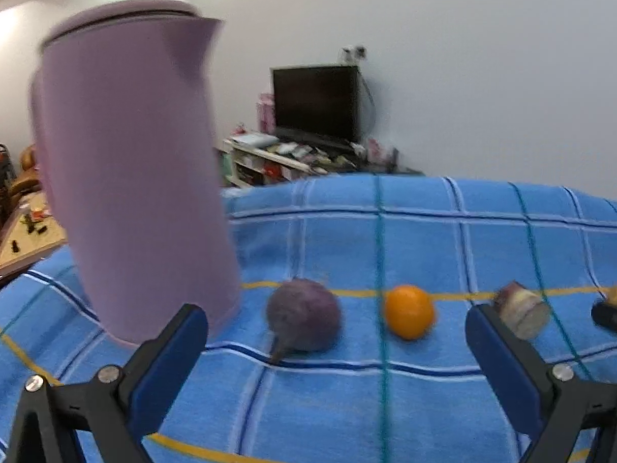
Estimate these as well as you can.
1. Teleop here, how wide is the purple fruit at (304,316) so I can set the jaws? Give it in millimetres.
about 48 mm
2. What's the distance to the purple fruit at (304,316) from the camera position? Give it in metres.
about 0.179 m
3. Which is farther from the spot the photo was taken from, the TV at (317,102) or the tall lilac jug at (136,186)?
the TV
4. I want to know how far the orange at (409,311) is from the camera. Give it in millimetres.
about 201 mm
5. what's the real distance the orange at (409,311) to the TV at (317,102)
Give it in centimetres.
about 176.8 cm
